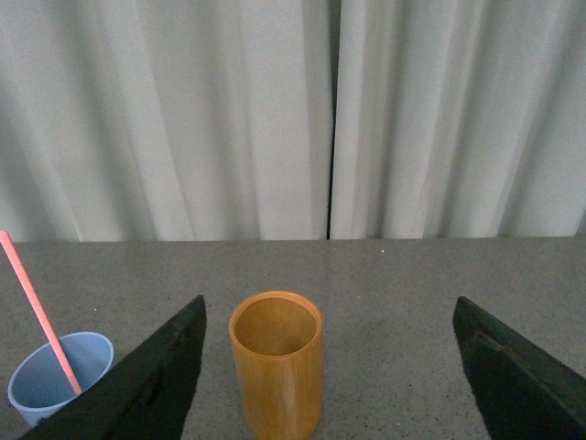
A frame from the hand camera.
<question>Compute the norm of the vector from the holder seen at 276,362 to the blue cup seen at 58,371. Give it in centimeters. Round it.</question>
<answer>Around 22 centimeters.</answer>
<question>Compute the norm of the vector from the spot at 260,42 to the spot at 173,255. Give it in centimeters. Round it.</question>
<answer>Around 37 centimeters.</answer>
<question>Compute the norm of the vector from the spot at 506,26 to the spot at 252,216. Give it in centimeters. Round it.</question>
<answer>Around 49 centimeters.</answer>
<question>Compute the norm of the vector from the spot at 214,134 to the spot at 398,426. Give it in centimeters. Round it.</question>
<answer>Around 47 centimeters.</answer>
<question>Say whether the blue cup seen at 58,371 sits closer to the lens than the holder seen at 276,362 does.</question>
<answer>No.</answer>
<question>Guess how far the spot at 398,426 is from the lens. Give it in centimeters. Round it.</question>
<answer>Around 36 centimeters.</answer>
